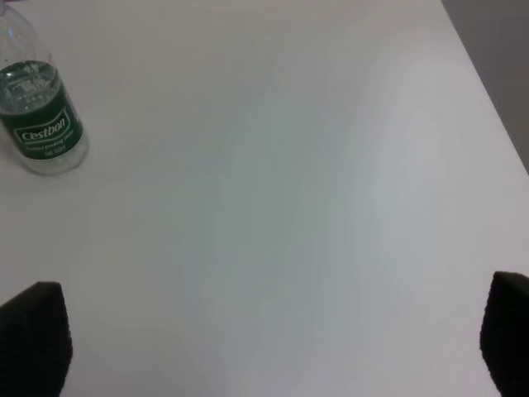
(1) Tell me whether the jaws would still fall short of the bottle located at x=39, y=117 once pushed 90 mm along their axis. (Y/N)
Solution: Y
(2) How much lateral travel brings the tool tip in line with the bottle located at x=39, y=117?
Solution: Left 124 mm
